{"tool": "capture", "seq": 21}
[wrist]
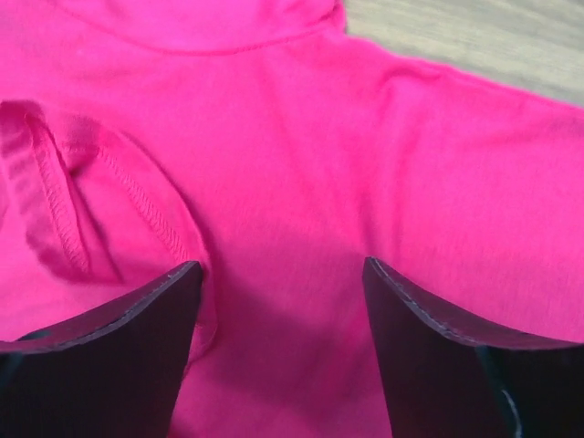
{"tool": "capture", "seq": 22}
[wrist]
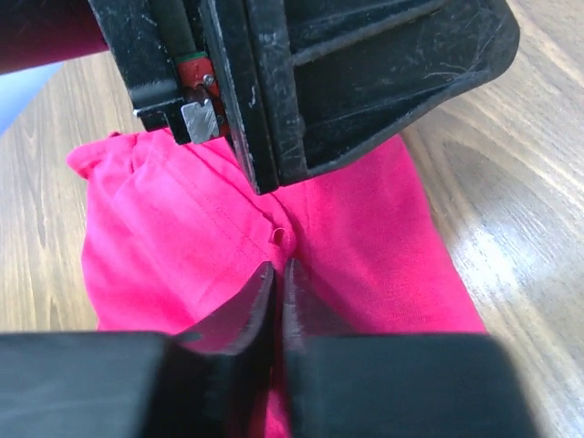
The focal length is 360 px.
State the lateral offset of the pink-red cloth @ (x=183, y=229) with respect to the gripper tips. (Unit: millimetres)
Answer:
52 left
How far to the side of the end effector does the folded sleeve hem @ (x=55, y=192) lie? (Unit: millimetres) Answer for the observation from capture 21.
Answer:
109 left
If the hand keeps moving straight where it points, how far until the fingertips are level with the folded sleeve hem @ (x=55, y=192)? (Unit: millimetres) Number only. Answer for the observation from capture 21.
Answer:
40
